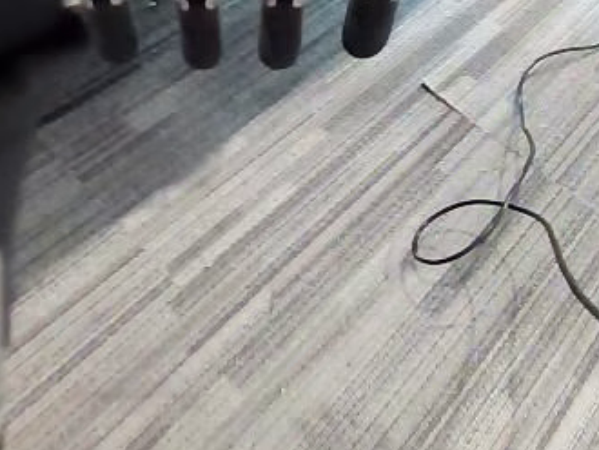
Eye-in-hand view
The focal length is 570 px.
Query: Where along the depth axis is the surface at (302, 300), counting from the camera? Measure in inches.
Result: ~27.0 in.
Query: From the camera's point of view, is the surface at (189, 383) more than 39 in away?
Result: No.
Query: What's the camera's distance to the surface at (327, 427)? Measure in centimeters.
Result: ~63.1 cm.
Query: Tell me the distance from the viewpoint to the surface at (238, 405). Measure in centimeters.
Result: ~62.4 cm.
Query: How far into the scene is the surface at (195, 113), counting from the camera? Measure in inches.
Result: ~30.9 in.
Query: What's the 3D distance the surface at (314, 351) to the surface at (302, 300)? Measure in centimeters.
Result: ~6.0 cm.
